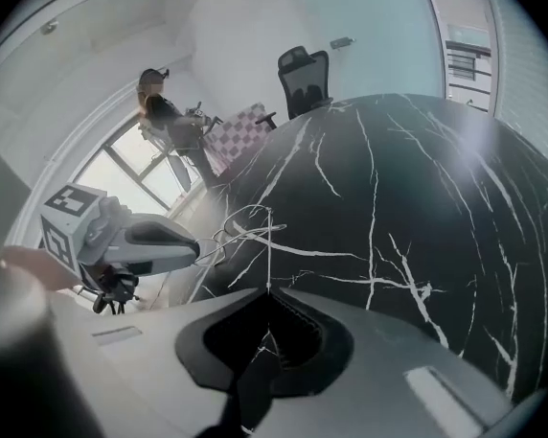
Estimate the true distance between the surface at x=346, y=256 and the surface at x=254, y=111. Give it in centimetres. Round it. 154 centimetres
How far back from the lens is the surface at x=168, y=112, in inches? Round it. 34 inches
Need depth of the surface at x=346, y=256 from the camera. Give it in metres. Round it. 0.12 metres
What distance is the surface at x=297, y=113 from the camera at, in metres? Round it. 1.21 metres
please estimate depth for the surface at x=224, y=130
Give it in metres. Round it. 1.08 metres
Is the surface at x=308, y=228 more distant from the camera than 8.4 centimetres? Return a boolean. true
